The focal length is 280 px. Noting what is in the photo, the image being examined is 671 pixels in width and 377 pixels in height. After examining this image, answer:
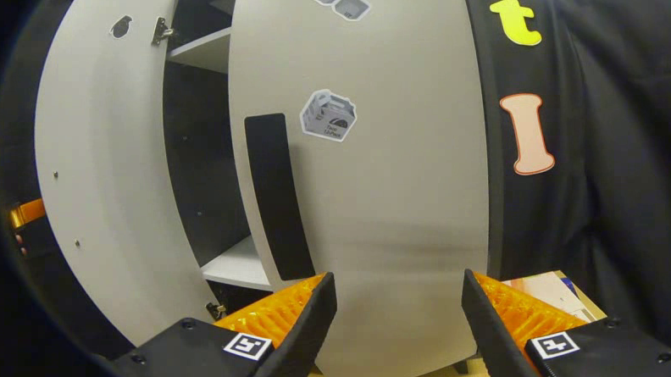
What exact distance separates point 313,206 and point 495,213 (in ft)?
0.689

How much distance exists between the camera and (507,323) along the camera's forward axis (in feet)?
0.265

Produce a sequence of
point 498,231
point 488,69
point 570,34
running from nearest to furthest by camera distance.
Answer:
point 488,69 → point 498,231 → point 570,34

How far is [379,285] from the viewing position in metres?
0.311

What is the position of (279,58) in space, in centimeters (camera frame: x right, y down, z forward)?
(-6.8, -15.1, 25.2)

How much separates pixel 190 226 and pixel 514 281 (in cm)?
77.9

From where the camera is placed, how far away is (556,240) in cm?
74.9

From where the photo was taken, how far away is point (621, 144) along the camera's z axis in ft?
1.541

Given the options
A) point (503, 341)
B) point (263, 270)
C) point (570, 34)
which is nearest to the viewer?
point (503, 341)

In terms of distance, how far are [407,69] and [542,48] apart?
94.5cm

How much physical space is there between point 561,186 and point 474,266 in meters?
0.777

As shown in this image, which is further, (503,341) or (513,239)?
(513,239)

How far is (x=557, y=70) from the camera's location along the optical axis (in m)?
0.669

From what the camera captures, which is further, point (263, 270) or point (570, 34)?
point (570, 34)

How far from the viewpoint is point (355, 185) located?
283 mm

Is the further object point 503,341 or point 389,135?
point 389,135

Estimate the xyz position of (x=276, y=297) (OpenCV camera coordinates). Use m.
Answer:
(-0.032, 0.062, 0.124)

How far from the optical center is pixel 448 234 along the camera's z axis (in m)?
0.287

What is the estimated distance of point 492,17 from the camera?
693 millimetres

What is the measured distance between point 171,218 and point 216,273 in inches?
5.84

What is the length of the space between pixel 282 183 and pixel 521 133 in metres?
0.833

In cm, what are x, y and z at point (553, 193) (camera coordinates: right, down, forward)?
(77.7, 4.3, 73.8)

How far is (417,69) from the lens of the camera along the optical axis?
0.243 metres
